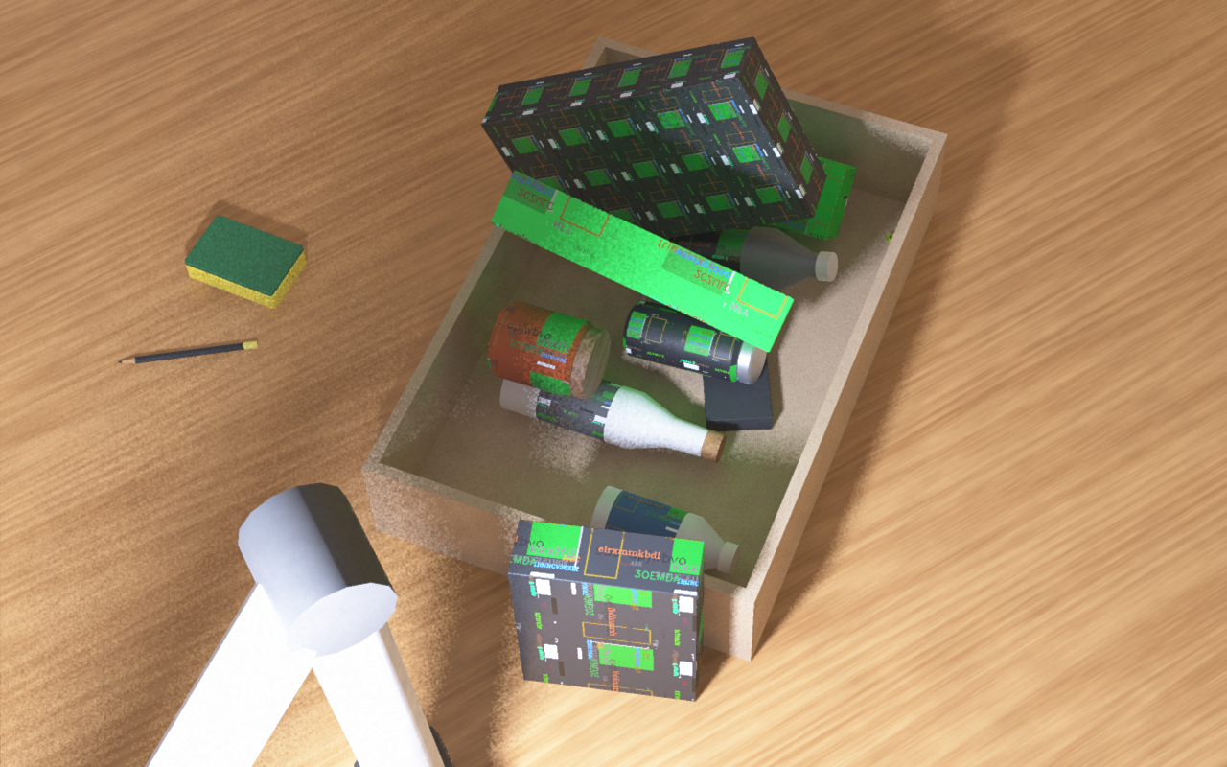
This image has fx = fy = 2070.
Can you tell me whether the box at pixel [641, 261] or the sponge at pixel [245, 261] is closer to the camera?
That's the box.
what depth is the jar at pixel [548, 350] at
Somewhere near 2.03 metres.
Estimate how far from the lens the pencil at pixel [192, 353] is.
About 2.20 metres from the camera.
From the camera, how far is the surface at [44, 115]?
Approximately 2.40 metres.
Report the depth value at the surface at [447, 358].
2.09 metres.
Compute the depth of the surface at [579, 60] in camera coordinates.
Approximately 2.43 metres.
